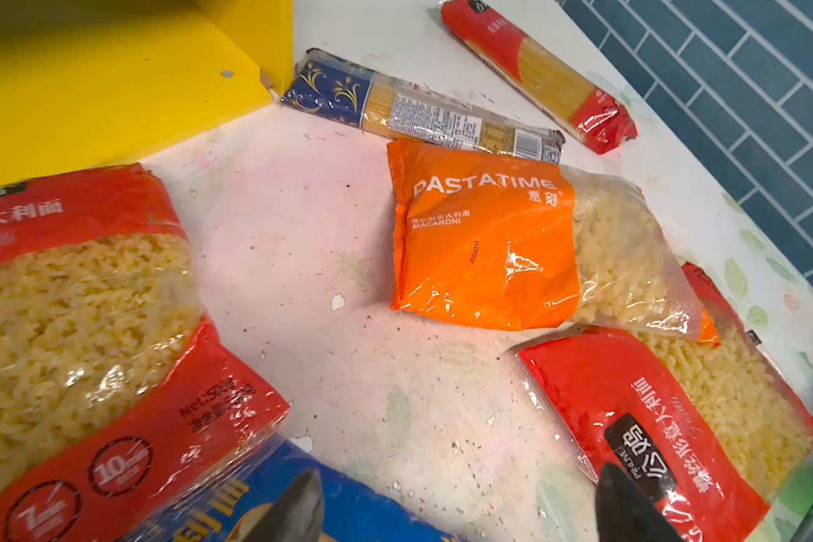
The gripper backs away from the orange bag located at <528, 245> by moving to the left.
Given the location of the orange bag located at <528, 245>, the move that brings the red spaghetti pack located at <618, 400> there in camera terms is 0.059 meters to the left, 0.103 meters up and 0.038 meters forward.
